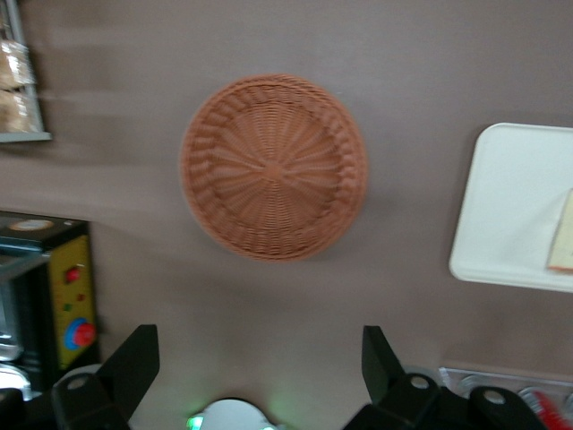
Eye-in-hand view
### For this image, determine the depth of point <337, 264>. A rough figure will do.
628 millimeters.

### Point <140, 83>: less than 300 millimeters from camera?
No.

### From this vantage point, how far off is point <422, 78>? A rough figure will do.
531 millimeters.

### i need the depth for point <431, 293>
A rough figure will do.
625 millimeters.

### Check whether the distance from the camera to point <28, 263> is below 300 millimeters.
No.

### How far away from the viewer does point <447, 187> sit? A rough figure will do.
572 millimeters.

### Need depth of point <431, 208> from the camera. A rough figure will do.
583 millimeters.

